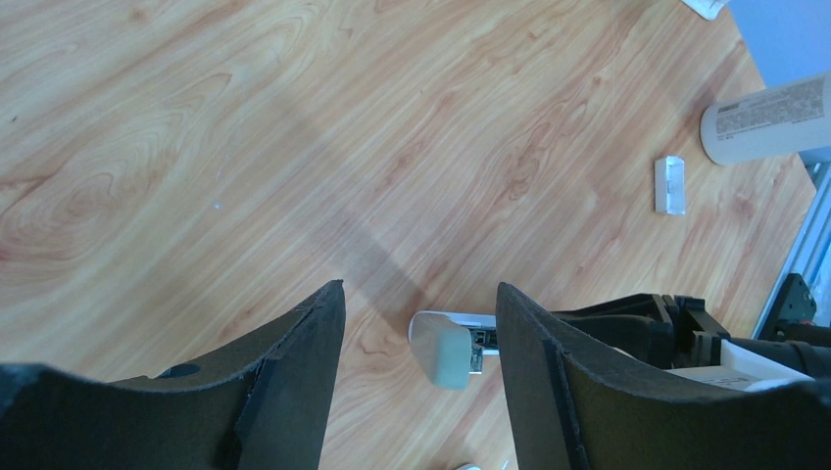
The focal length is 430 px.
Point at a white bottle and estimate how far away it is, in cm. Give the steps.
Location: (771, 122)
Edge pixels: (763, 91), (775, 155)
Size in the image = √((775 − 763)² + (155 − 91)²) = 65 px
True size ≈ 6.7 cm
Depth = focal length × true size ÷ size in the image = 430 × 6.7 ÷ 65 = 44.3 cm
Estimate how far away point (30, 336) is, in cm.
20.9
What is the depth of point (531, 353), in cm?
10.0
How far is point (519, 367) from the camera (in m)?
0.111
